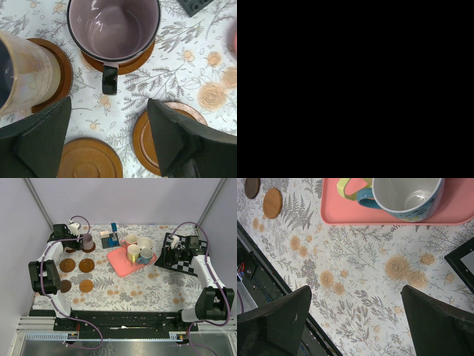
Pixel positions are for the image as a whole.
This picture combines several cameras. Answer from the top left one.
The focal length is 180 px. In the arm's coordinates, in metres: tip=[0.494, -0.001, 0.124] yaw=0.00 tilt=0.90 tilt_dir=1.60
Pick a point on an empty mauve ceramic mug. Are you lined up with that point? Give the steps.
Empty mauve ceramic mug: pixel (113, 19)
Where the gripper would land if lowered straight down: (113, 95)
Offset right in the picture ≈ 0.001 m
Offset up in the picture ≈ 0.107 m
Picture right, in the arm's axes = (cos(yaw), sin(yaw)) = (cos(0.00), sin(0.00)) = (1.000, 0.000)
Picture up, in the arm's axes = (-sin(yaw), cos(yaw)) = (0.000, 1.000)
Move = offset right × picture right + offset up × picture up = 0.001 × (1.000, 0.000) + 0.107 × (0.000, 1.000) = (0.001, 0.107) m
Target = tip + move = (0.494, -0.001) + (0.001, 0.107) = (0.495, 0.106) m
Length of the move = √(0.001² + 0.107²) = 0.107 m
Lined up (within 0.02 m)? 0.107 ≥ 0.02, so no
